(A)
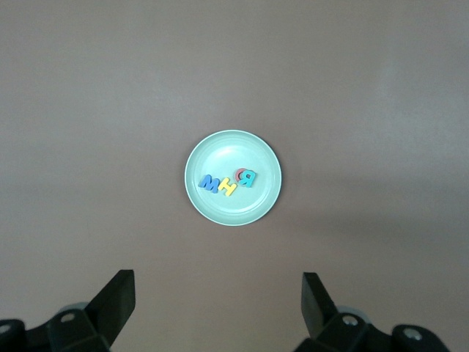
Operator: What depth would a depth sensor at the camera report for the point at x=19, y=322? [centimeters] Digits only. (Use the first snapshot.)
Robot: 10.0
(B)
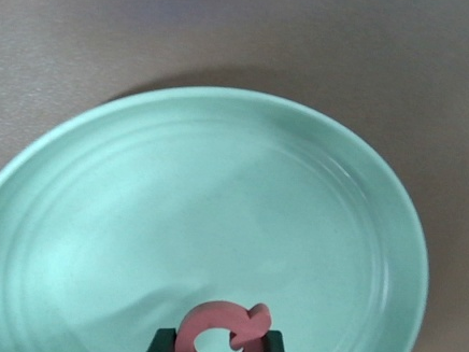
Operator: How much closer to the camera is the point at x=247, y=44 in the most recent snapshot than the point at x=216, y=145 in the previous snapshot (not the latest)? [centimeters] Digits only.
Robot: 42.5
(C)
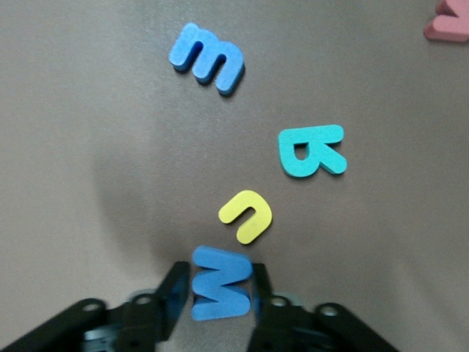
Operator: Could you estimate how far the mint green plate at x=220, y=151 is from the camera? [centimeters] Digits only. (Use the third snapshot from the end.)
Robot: 59.8
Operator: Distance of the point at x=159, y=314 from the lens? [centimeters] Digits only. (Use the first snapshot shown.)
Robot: 66.7
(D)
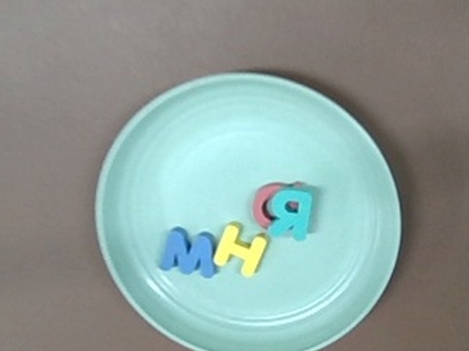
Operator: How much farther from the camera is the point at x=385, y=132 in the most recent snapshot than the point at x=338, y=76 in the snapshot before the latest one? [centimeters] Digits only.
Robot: 26.5
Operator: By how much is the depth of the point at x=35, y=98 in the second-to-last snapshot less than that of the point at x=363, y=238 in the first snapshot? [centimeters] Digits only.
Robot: 45.4
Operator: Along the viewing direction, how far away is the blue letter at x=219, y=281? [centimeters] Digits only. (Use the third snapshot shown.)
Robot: 14.9
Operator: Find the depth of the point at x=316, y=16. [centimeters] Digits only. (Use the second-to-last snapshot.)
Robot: 15.4
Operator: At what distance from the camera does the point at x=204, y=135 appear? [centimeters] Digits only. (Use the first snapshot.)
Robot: 60.1
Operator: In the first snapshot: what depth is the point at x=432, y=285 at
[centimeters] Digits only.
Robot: 61.4
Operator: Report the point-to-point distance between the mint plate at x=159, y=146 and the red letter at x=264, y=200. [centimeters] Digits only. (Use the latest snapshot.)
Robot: 7.7
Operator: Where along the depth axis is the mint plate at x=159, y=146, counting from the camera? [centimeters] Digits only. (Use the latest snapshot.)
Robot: 43.8
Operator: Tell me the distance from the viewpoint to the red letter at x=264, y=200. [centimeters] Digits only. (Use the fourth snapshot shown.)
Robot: 43.5
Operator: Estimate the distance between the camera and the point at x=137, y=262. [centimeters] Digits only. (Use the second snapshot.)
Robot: 18.2
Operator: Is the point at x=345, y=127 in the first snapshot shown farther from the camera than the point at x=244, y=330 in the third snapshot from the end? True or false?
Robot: True
